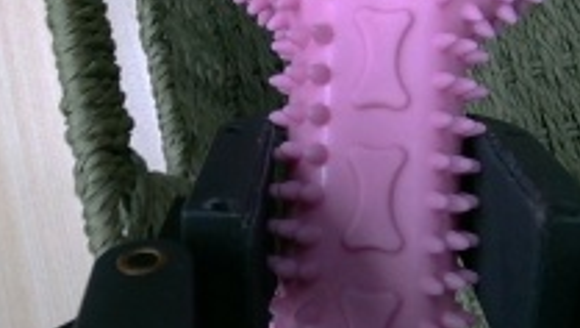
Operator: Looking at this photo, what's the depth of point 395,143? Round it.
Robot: 8 cm
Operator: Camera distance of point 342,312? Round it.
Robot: 8 cm
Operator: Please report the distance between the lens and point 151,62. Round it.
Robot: 16 cm
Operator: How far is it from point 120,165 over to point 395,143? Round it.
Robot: 6 cm
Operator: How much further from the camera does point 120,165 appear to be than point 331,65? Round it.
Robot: 4 cm
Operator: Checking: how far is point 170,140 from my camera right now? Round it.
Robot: 16 cm
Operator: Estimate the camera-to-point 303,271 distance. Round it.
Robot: 8 cm
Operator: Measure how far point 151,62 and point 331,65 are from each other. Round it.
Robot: 10 cm
